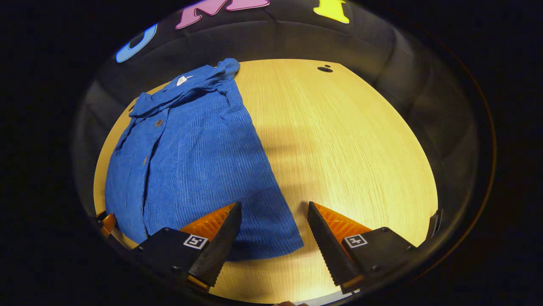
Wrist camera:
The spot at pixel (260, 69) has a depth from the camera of 35.6 cm.
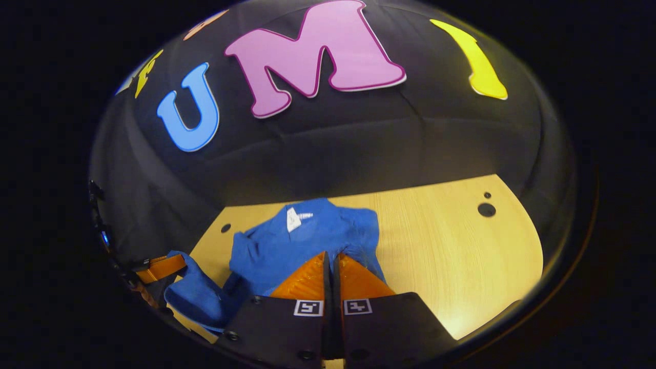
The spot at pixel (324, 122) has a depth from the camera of 35.3 cm.
